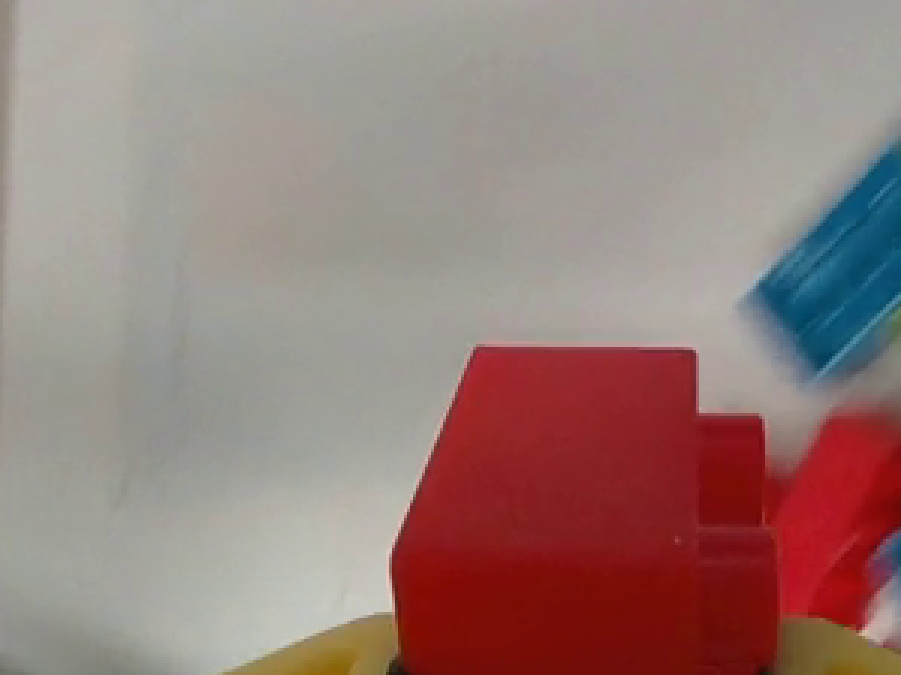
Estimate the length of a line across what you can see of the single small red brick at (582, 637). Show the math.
Actual size ≈ 2.5 cm
Endpoints: (402, 637), (775, 637)
Size in the image = 775 − 402 = 373 px
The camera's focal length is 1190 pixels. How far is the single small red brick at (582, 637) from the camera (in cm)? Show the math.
Distance from the camera = focal length × actual size ÷ size in the image = 1190 × 2.5 ÷ 373 = 8.0 cm
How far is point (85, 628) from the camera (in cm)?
60.4
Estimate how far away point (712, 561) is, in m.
0.079
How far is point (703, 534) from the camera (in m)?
0.082
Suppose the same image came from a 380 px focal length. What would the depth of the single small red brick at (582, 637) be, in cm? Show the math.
Distance from the camera = focal length × actual size ÷ size in the image = 380 × 2.5 ÷ 373 = 2.5 cm
